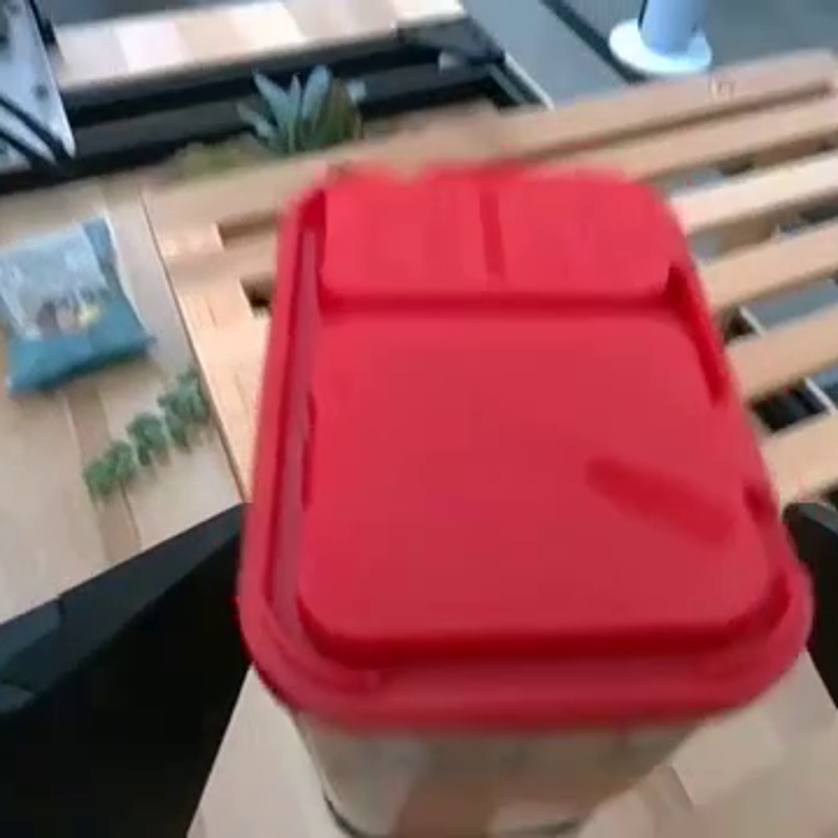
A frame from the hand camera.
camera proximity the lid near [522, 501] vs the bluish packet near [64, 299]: the lid
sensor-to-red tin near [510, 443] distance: 3 in
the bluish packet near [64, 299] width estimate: 2 in
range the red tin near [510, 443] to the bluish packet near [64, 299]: 15 in
